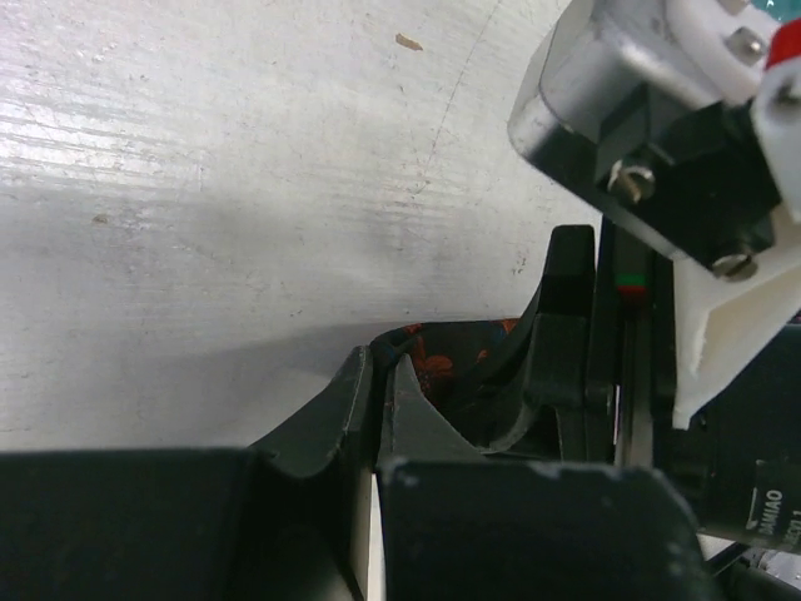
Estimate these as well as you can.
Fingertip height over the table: 4.1 cm
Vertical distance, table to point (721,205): 12.9 cm
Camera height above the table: 16.0 cm
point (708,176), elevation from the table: 12.9 cm
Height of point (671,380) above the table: 12.0 cm
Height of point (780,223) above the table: 13.4 cm
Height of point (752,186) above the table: 13.3 cm
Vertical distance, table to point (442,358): 2.8 cm
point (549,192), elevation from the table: 0.0 cm
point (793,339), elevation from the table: 12.5 cm
